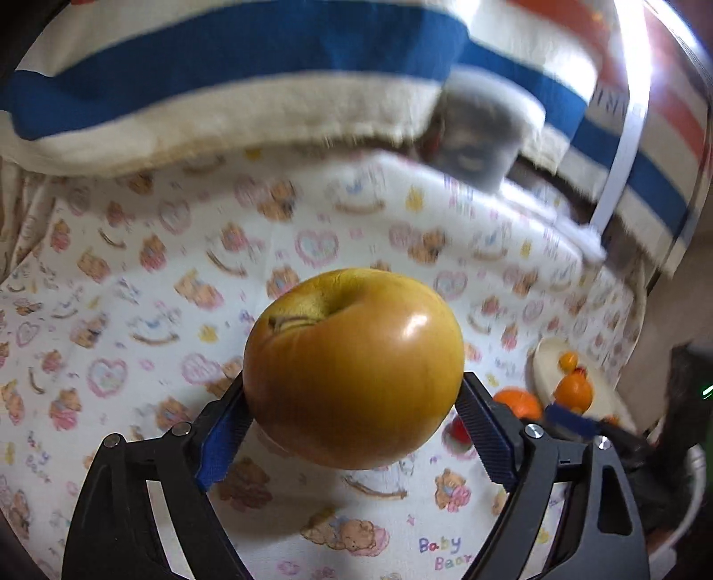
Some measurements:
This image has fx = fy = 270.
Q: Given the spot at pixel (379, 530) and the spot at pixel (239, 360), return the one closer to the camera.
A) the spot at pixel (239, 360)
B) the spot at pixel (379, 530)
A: B)
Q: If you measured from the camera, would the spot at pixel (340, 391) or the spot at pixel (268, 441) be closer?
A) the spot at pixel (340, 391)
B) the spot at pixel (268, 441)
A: A)
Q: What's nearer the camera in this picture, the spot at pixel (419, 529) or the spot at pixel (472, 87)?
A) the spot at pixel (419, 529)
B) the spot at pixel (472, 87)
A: A)
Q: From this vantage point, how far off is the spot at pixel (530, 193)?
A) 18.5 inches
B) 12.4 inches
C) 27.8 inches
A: B)
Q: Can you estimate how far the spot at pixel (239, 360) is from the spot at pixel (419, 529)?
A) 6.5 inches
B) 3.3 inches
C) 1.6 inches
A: A)
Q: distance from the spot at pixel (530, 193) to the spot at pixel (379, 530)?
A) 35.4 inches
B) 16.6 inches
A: B)
